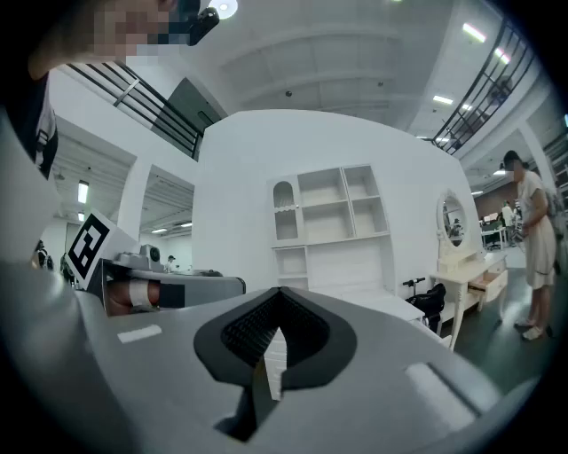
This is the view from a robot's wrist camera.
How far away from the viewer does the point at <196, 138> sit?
Around 2.10 m

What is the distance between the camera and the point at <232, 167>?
Around 1.66 m

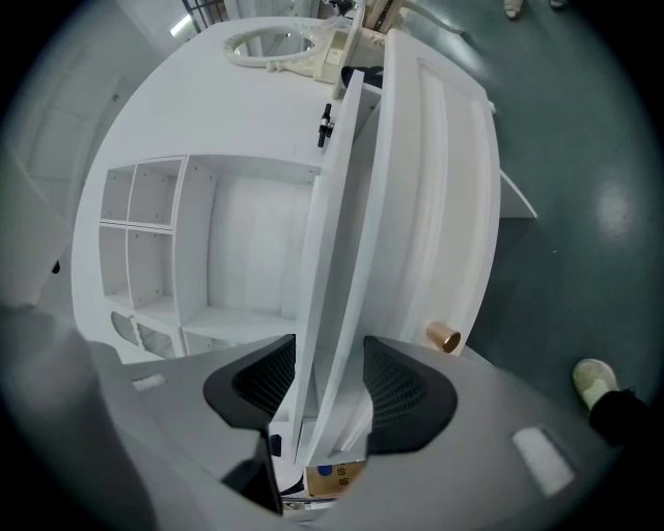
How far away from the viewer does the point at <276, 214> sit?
Around 0.70 m

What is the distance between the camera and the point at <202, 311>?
Around 0.64 m

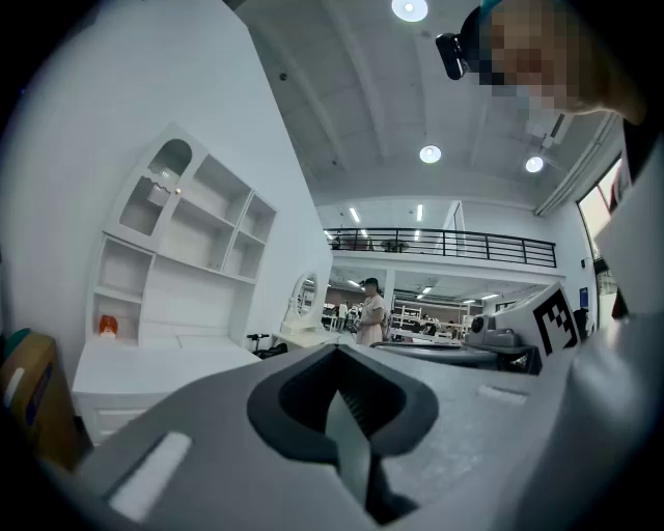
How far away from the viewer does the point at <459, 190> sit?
Around 3.68 m

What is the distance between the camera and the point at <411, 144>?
Around 3.58 m

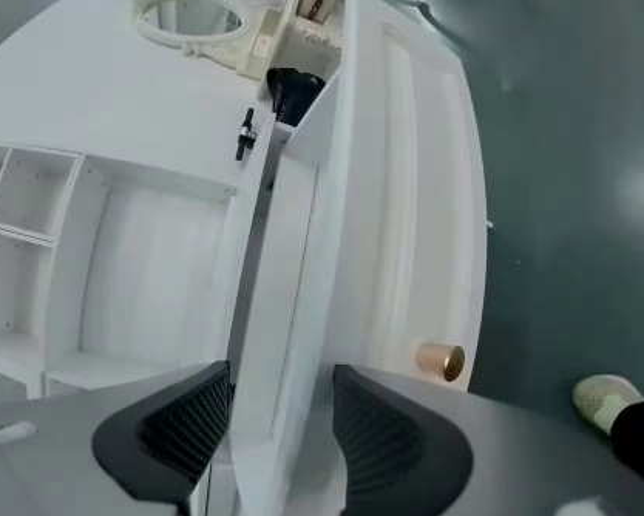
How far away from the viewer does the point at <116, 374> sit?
Around 0.55 m

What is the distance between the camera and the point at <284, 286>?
Around 0.37 m

